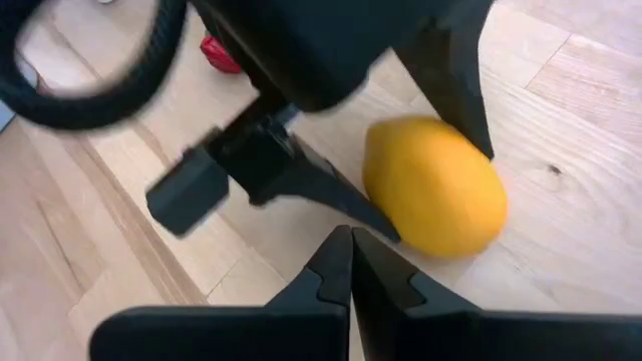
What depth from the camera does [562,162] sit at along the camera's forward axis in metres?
0.178

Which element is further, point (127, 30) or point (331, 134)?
point (127, 30)

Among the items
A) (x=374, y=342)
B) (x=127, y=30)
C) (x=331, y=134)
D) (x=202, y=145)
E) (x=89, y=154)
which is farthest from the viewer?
(x=127, y=30)

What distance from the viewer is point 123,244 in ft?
0.818

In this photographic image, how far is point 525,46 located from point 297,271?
0.202m

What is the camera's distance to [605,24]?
7.61 inches

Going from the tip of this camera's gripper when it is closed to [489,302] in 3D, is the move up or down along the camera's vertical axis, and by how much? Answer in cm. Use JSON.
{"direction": "down", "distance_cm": 4.4}

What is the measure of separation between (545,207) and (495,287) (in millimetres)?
51

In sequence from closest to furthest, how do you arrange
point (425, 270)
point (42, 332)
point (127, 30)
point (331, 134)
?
point (425, 270) < point (331, 134) < point (42, 332) < point (127, 30)

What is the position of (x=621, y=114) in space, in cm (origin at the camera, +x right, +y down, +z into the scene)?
(16.4, -3.7, 17.6)

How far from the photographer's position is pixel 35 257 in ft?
0.894

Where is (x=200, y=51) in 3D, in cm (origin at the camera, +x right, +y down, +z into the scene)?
(-11.0, -11.7, 29.0)

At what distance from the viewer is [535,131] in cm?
18.7

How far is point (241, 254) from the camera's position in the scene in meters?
0.218

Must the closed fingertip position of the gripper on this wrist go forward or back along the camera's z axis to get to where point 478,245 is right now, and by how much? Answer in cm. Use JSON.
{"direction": "forward", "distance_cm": 3.3}

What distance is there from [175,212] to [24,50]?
42.0 cm

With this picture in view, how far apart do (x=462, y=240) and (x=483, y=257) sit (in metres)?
0.046

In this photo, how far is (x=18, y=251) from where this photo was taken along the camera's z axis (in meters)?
0.280

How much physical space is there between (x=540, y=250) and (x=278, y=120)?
0.150 m

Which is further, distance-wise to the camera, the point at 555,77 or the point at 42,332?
the point at 42,332

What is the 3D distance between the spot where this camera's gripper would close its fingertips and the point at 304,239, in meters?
0.103

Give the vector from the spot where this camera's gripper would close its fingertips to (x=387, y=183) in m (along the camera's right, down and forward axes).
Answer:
(0.020, -0.018, 0.043)

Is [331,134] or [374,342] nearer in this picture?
[374,342]

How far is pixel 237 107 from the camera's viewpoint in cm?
25.7

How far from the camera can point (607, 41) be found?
7.48 inches

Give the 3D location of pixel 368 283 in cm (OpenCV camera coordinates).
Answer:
(1.1, 2.4, 7.8)

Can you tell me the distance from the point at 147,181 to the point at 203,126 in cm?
6.3
